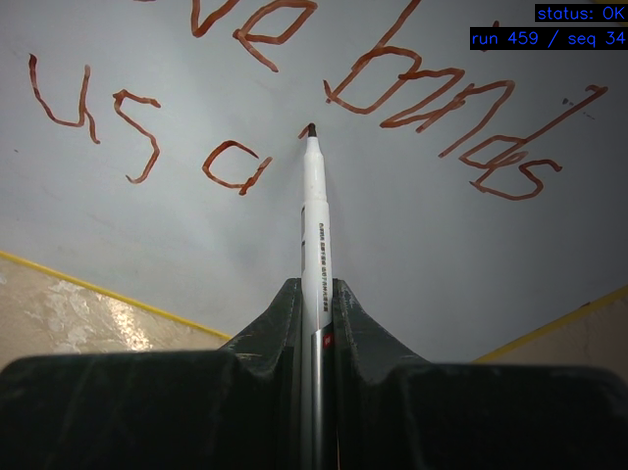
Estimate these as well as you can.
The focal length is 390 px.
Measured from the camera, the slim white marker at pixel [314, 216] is 13.3 cm away.
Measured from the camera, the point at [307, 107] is 14.9 cm away.
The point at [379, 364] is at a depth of 7.3 cm.
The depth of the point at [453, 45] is 12.7 cm.
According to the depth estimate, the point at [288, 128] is 15.6 cm from the camera.
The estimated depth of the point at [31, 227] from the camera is 22.4 cm.
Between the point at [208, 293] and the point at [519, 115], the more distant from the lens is the point at [208, 293].
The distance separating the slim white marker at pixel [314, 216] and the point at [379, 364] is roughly 6.9 cm.
